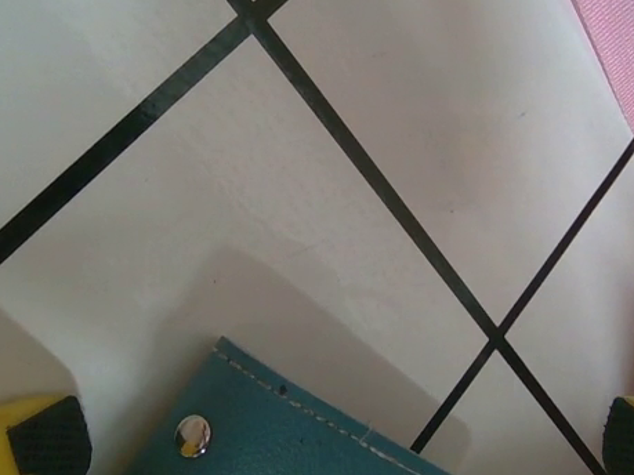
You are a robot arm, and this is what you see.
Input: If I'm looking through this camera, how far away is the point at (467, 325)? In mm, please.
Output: approximately 135 mm
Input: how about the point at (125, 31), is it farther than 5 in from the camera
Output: no
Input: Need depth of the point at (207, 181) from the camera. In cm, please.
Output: approximately 9.8 cm
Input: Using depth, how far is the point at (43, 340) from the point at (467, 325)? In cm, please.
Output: approximately 9.3 cm
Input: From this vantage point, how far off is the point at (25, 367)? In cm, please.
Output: approximately 8.9 cm
